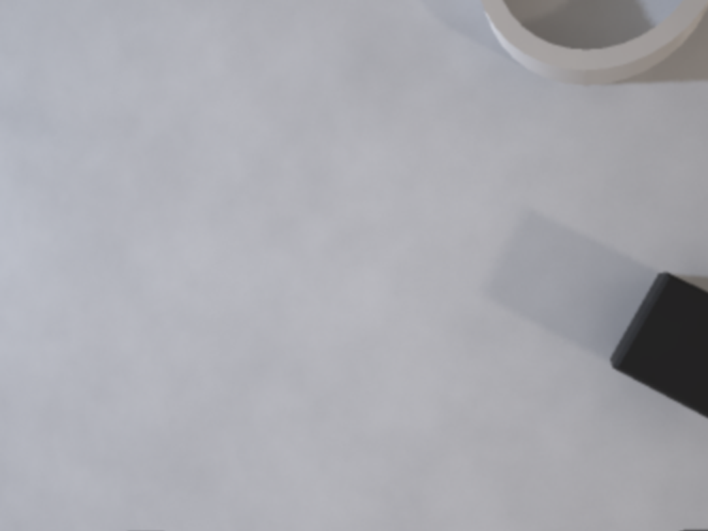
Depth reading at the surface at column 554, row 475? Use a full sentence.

From the viewpoint of this photo, the surface at column 554, row 475 is 32.4 cm away.

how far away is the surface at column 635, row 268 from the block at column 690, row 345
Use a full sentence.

The direct distance between the block at column 690, row 345 and the surface at column 635, row 268 works out to 5.0 cm.

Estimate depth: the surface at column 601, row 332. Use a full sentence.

The distance between the lens and the surface at column 601, row 332 is 32.0 cm.

